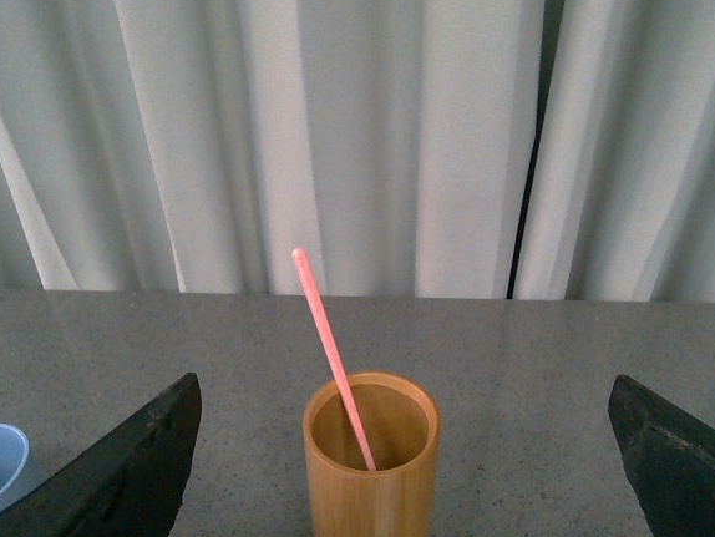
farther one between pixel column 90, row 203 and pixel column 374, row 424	pixel column 90, row 203
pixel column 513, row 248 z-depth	63 cm
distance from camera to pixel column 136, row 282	72 cm
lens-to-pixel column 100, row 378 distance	52 cm
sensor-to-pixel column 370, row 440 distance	34 cm
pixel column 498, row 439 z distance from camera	44 cm
